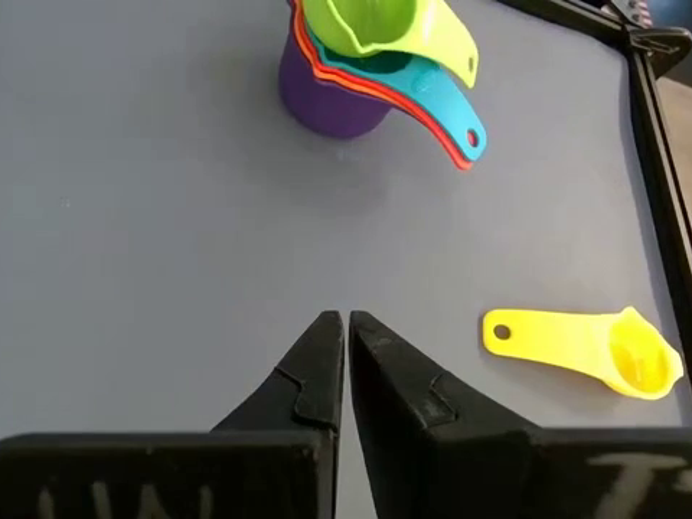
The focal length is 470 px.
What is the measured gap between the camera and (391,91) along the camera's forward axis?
0.268m

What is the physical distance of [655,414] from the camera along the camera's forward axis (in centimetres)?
32.5

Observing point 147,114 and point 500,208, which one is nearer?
point 147,114

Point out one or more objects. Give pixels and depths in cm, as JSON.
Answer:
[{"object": "yellow cup", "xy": [587, 346], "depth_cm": 30.0}]

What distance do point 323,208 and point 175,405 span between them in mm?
142

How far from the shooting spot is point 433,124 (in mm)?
277

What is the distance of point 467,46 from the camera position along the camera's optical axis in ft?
0.965

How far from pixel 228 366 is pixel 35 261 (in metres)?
0.108

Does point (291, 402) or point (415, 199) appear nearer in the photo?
point (291, 402)

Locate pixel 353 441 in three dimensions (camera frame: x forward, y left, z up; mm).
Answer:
(243, -4, -94)

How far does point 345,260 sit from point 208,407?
0.114 m

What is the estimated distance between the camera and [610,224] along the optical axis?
38.5 cm

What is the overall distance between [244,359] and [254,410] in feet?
0.596

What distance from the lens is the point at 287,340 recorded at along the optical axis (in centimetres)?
25.1

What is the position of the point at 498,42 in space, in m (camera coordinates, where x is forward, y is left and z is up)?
(0.427, -0.134, 0.193)

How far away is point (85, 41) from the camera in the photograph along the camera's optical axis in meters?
0.276

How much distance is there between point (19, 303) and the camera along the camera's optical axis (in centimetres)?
20.9

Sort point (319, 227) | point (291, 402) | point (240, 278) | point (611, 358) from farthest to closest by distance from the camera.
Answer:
point (611, 358)
point (319, 227)
point (240, 278)
point (291, 402)
